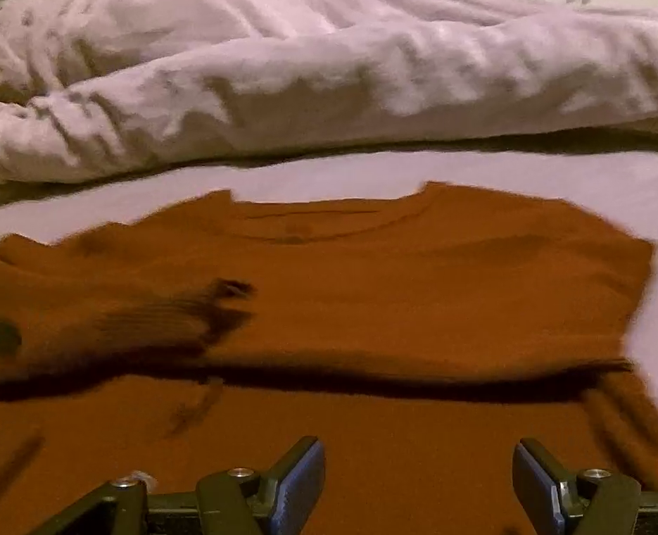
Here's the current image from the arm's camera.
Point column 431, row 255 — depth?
I'd say 334 mm.
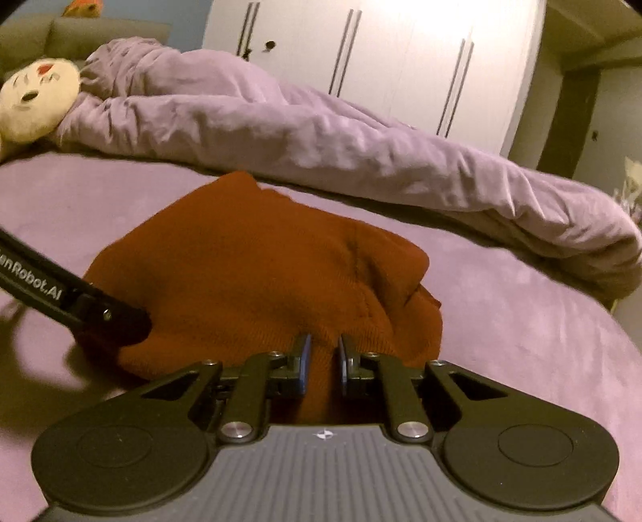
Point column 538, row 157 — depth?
I'd say 2954 mm.
